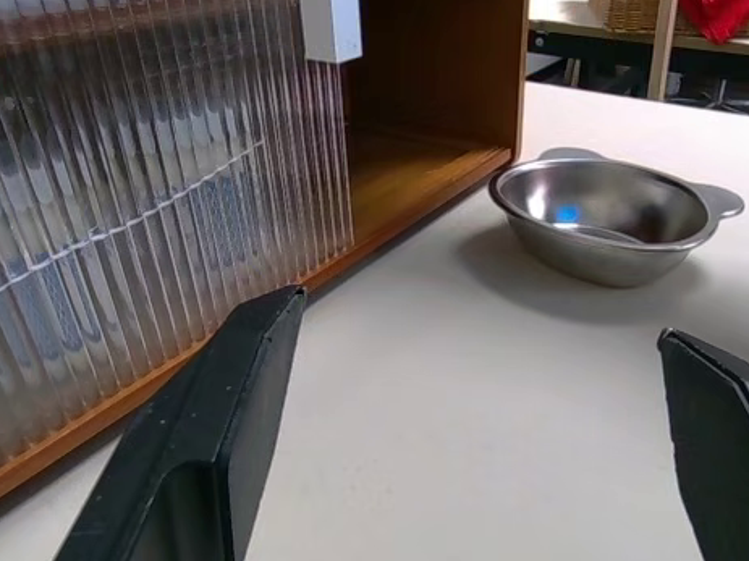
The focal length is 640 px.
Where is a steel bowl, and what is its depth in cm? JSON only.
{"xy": [610, 222], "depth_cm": 43.1}
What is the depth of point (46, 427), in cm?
24.1
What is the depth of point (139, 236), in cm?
25.4
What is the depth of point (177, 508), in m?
0.067
